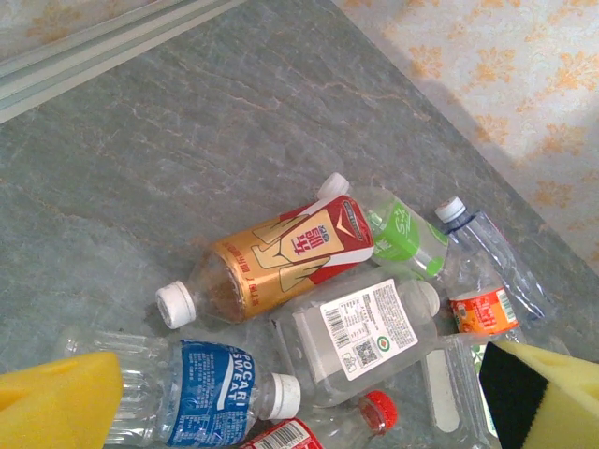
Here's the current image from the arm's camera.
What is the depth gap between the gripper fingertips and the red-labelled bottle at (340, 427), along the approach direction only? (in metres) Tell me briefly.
0.14m along the approach axis.

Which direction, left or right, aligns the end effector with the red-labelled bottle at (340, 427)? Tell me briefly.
Right.

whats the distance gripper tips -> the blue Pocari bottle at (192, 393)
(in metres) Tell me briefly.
Something like 0.15m.

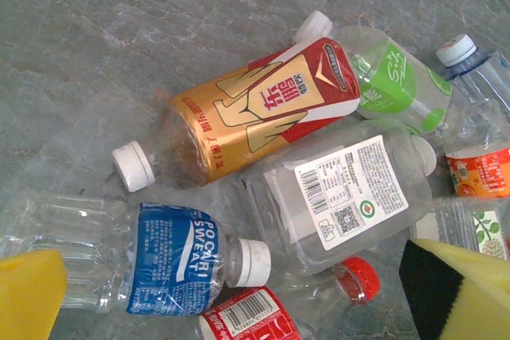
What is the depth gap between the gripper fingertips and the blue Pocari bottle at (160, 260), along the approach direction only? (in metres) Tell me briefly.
0.07m along the approach axis.

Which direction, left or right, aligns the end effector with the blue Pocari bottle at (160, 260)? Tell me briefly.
Left.

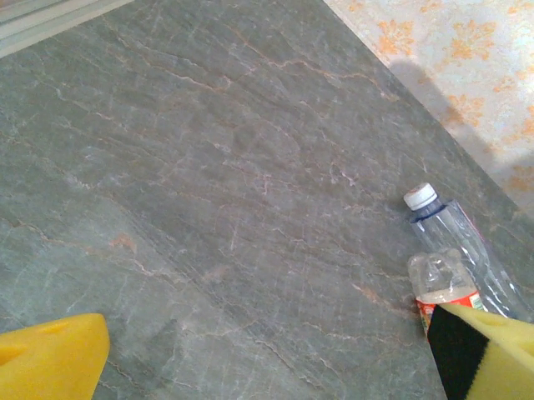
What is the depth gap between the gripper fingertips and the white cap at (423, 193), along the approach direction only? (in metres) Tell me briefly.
0.26m along the approach axis.

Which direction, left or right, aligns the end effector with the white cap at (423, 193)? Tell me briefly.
Right.

